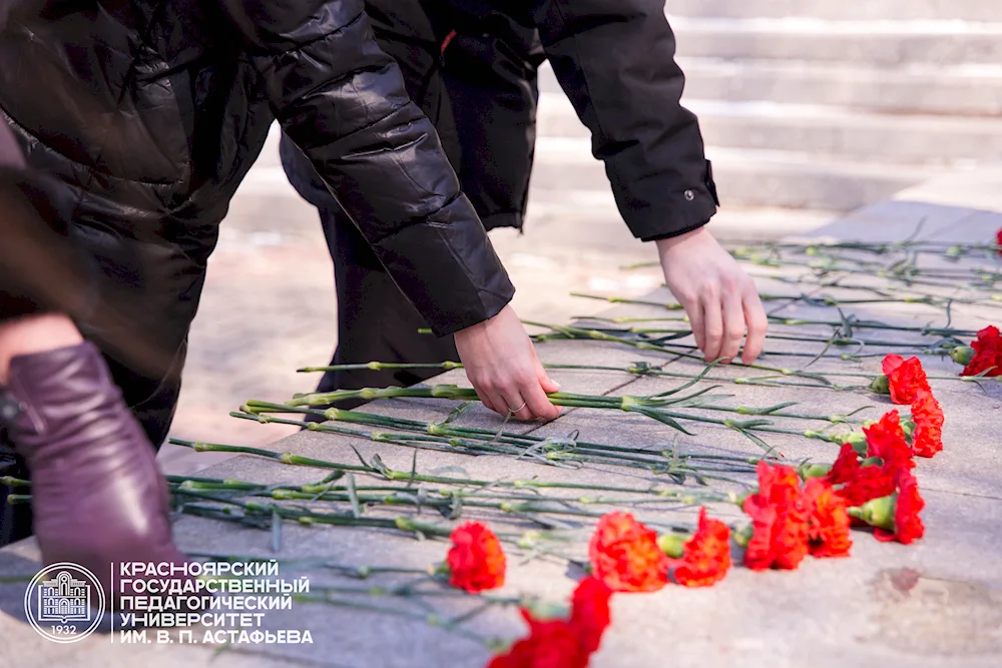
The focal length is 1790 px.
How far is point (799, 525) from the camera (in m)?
1.20
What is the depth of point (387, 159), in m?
1.37
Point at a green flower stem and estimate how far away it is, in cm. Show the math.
Location: (588, 402)
Edge pixels: (252, 406), (837, 442)
Size in pixels = √((837 - 252)² + (442 - 406)²) = 586 px
Physical size ≈ 47.3 cm
Depth = focal length · physical size / size in pixels = 1790 · 47.3 / 586 = 144.5 cm
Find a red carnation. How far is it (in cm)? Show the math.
Location: (777, 520)
Edge pixels: (775, 567), (779, 466)
Size in pixels = √((779 - 775)² + (567 - 466)²) = 101 px
Physical size ≈ 6.8 cm
Depth = focal length · physical size / size in pixels = 1790 · 6.8 / 101 = 120.5 cm
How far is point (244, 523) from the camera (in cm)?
128.9
